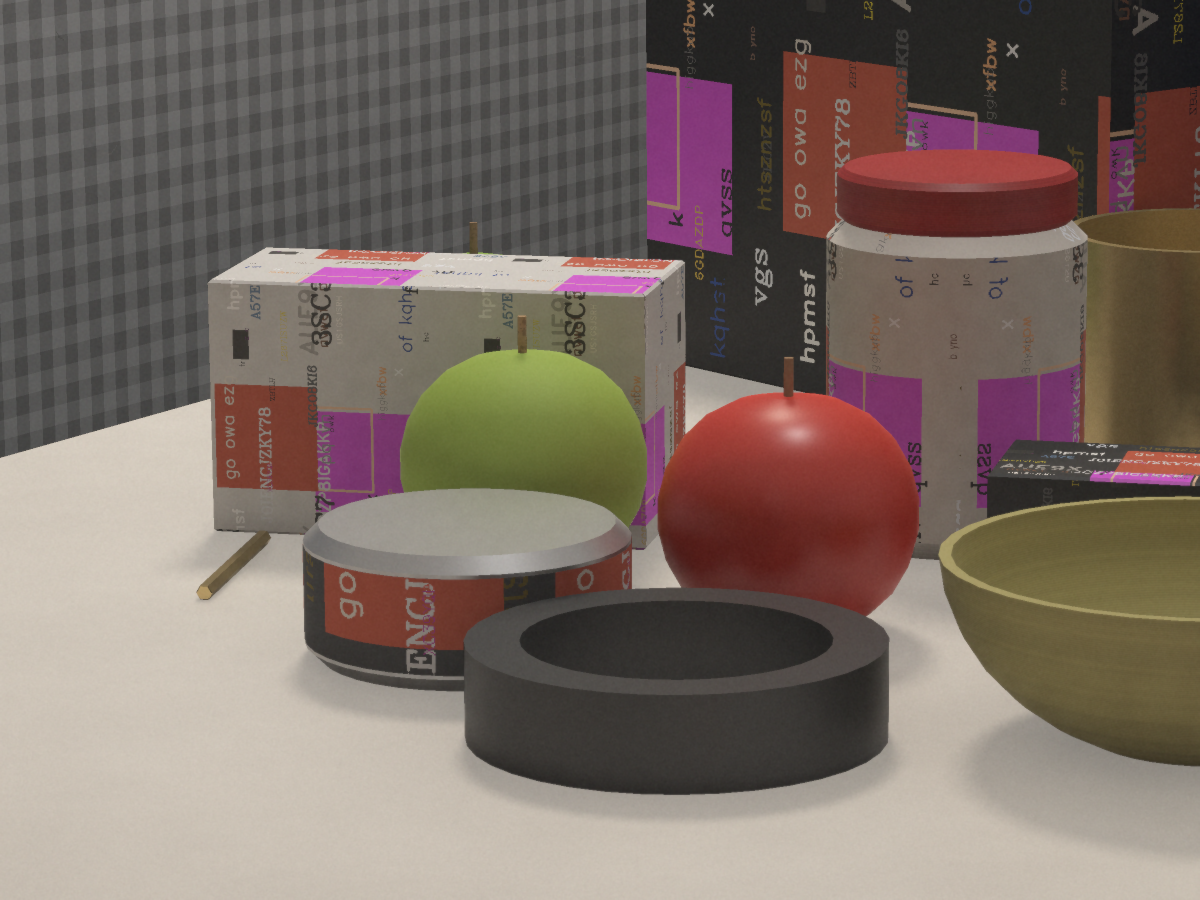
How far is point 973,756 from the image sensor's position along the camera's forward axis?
109.7 cm

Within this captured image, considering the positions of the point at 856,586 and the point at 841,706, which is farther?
the point at 856,586

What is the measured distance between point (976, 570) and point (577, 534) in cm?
10.7

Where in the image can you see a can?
(445, 575)

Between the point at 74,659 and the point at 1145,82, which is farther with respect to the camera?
the point at 1145,82

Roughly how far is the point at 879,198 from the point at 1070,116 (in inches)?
5.93

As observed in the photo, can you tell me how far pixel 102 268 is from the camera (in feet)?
5.762

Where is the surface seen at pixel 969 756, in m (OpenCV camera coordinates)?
(0.088, 0.073, 1.097)

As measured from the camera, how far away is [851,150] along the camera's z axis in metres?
1.486

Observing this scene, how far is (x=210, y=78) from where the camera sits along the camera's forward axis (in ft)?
5.905

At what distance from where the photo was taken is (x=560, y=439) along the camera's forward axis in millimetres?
1239

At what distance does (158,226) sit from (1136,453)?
24.97 inches

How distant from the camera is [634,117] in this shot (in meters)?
2.064

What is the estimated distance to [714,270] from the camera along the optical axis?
5.079 feet

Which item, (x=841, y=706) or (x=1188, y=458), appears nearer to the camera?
(x=841, y=706)

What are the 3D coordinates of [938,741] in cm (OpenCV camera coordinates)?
(8.2, 7.0, 111.0)

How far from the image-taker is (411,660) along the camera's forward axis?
1.154 meters

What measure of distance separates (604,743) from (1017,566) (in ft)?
0.446
